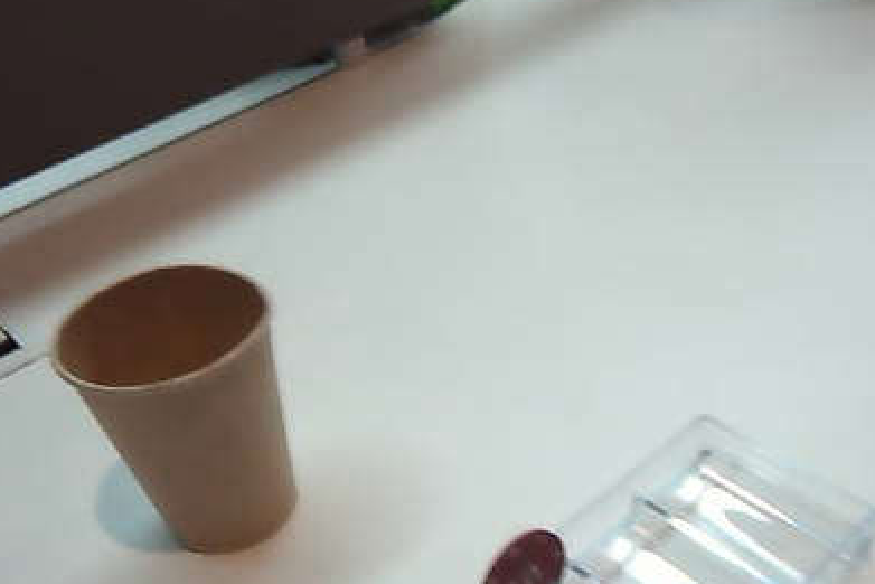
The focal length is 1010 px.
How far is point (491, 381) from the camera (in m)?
0.455
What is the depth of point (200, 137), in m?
0.672
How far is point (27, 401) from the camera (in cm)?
48.0
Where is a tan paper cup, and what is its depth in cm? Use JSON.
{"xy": [182, 408], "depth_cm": 33.7}
